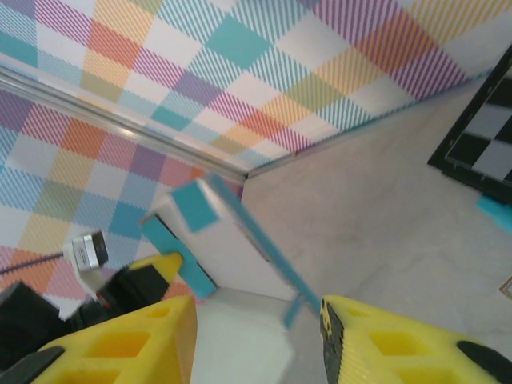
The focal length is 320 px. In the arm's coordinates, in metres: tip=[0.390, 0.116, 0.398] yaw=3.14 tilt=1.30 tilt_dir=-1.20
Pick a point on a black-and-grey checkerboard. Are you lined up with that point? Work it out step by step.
Black-and-grey checkerboard: at (474, 155)
Spot straight below the gripper: right of the image
Gap right in the image ≈ 0.016 m (measured parallel to the ground, though from here the point appears left of the landing spot)
Gap up in the image ≈ 0.251 m
Image right, in the arm's axes = (cos(yaw), sin(yaw)) = (cos(3.14), sin(3.14)) = (-1.000, 0.002)
Image up, in the arm's axes = (-sin(yaw), cos(yaw)) = (-0.002, -1.000)
Move = gap right · image right + gap up · image up = 0.016 · (-1.000, 0.002) + 0.251 · (-0.002, -1.000) = (-0.017, -0.251) m
New position = tip + move = (0.390, 0.116) + (-0.017, -0.251) = (0.373, -0.135) m
Length of the move = √((-0.017)² + (-0.251)²) = 0.252 m
Lined up (within 0.02 m)? 0.252 ≥ 0.02, so no
